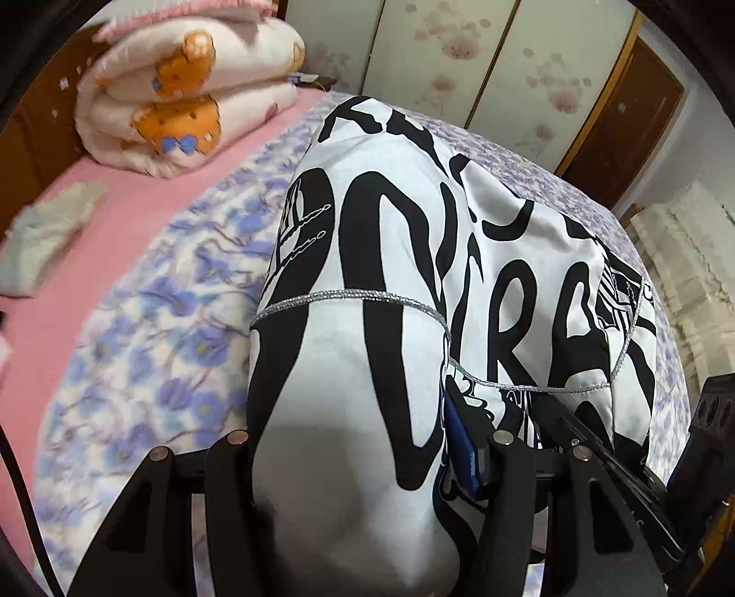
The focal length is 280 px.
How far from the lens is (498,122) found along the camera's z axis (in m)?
1.321

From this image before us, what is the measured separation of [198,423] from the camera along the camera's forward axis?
236 millimetres

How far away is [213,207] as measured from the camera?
0.387 meters

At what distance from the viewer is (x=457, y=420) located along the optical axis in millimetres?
79

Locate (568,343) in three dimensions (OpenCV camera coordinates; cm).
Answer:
(13.7, 2.2, 15.4)

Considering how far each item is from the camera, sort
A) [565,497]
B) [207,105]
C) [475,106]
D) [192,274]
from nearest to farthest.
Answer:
[565,497], [192,274], [207,105], [475,106]

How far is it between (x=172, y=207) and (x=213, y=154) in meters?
0.155

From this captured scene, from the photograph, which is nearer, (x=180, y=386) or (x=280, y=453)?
(x=280, y=453)

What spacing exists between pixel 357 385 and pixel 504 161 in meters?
1.003

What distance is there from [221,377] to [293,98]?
2.599ft

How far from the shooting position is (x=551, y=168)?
142.3 centimetres

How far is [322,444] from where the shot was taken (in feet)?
0.201

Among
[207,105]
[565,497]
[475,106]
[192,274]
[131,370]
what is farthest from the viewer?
[475,106]

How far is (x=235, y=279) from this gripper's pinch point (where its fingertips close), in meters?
0.263

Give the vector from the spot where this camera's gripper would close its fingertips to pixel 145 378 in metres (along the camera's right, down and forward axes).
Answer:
(-0.247, 0.041, 0.109)

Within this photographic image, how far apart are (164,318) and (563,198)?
111.6 cm

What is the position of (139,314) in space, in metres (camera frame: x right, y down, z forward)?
(-0.279, 0.004, 0.267)

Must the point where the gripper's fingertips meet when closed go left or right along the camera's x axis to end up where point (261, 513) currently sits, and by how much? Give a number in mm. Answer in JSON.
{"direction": "left", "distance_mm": 26}

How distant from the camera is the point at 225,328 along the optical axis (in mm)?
295

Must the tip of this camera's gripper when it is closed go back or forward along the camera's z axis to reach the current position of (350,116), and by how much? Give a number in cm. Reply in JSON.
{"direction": "forward", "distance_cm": 4.6}

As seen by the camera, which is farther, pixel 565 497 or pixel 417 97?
pixel 417 97

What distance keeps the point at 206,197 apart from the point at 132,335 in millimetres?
287

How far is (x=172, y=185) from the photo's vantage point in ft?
1.455

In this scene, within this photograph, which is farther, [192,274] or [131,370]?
[192,274]

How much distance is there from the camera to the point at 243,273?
333 mm

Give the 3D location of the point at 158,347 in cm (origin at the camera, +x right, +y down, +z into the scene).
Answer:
(-23.8, 4.2, 25.9)

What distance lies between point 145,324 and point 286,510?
0.325 m
